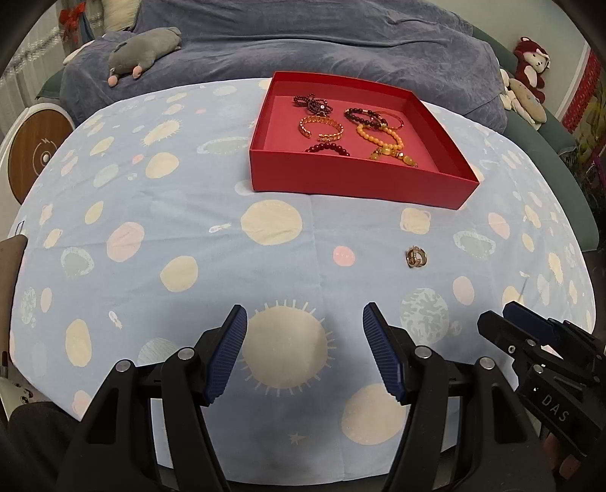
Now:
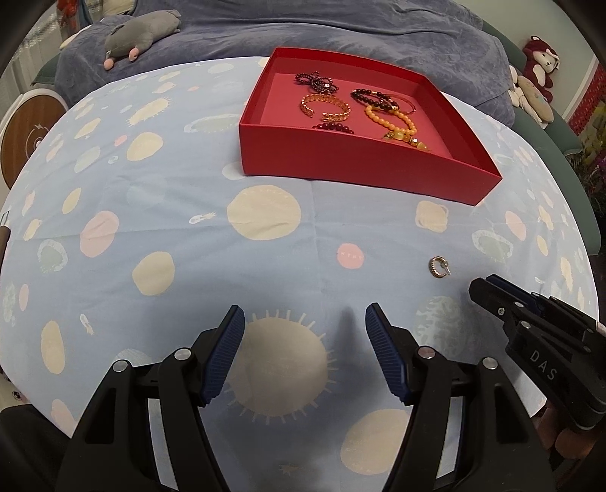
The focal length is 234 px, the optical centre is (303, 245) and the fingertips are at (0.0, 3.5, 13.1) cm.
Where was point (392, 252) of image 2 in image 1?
[380, 252]
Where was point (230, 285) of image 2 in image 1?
[245, 281]
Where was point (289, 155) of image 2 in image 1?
[291, 175]
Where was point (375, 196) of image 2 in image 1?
[365, 205]
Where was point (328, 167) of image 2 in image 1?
[324, 183]
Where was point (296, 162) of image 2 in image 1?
[297, 180]
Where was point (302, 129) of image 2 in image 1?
[302, 153]
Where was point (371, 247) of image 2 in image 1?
[362, 248]
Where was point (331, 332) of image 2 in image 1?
[329, 317]
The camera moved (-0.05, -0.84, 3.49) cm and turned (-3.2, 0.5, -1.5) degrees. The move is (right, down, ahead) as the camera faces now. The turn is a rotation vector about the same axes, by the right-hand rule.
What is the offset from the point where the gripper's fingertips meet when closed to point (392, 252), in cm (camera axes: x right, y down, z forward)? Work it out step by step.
Same point in image 1: (380, 252)
Lens distortion: too large to triangulate
Depth by eye: about 16.4 cm
Right of the camera: about 6.6 cm
Down from the camera: about 0.5 cm
From the fingertips = (right, down, depth) - fingertips = (6.6, 0.5, 16.4) - (0.0, 3.5, 13.1) = (6.6, -3.0, 3.3) cm
Would the fingertips close on that exact spot? no
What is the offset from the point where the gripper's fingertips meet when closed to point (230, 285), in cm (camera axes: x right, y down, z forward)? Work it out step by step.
Same point in image 1: (245, 281)
Lens distortion: small
Without the rotation = (245, 281) rotated by (3.2, -0.5, 1.5) degrees = (242, 266)
Shift in y = 266 - 285 = -19 px
Pixels from centre = 266 - 245 = 21 px
Depth = (focal length * move down - pixels from centre * move ahead) / shift = (234 * (-0.84) - 21 * 3.49) / (-19) = (-196.56 - 73.29) / (-19) = -269.85 / (-19) = 14.2 cm
Right of the camera: about -4.6 cm
Down from the camera: about 2.5 cm
From the fingertips = (right, down, depth) - fingertips = (-4.6, 2.5, 14.2) - (0.0, 3.5, 13.1) = (-4.6, -1.0, 1.1) cm
Would the fingertips close on that exact spot? maybe
